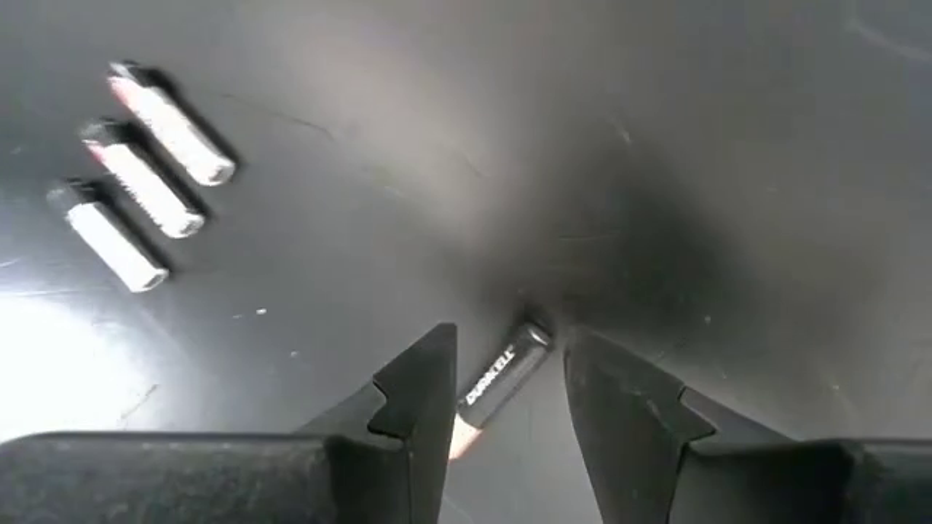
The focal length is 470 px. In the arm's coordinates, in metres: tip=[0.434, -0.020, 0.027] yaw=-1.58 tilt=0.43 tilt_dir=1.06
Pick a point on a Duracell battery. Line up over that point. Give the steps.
Duracell battery: at (526, 351)
Spot straight below the gripper: (537, 324)
Error right in the image: about -0.003 m
Error up in the image: about -0.008 m
Image right, in the arm's axes = (cos(yaw), sin(yaw)) = (cos(-1.58), sin(-1.58)) = (-0.009, -1.000)
Image up, in the arm's axes = (-sin(yaw), cos(yaw)) = (1.000, -0.009)
Move = error right * image right + error up * image up = -0.003 * (-0.009, -1.000) + (-0.008) * (1.000, -0.009) = (-0.008, 0.003) m
Goal = tip + move = (0.434, -0.020) + (-0.008, 0.003) = (0.426, -0.017) m
Length of the move = sqrt((-0.008)^2 + 0.003^2) = 0.009 m
Lined up to begin with (within 0.02 m)? 0.009 < 0.02, so yes
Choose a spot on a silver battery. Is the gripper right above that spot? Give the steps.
Silver battery: at (179, 220)
Spot straight below the gripper: (537, 324)
Error right in the image: about -0.112 m
Error up in the image: about 0.028 m
Image right, in the arm's axes = (cos(yaw), sin(yaw)) = (cos(-1.58), sin(-1.58)) = (-0.009, -1.000)
Image up, in the arm's axes = (-sin(yaw), cos(yaw)) = (1.000, -0.009)
Move = error right * image right + error up * image up = -0.112 * (-0.009, -1.000) + 0.028 * (1.000, -0.009) = (0.029, 0.112) m
Goal = tip + move = (0.434, -0.020) + (0.029, 0.112) = (0.463, 0.092) m
Length of the move = sqrt(0.029^2 + 0.112^2) = 0.116 m
Lined up (within 0.02 m)? 0.116 >= 0.02, so no
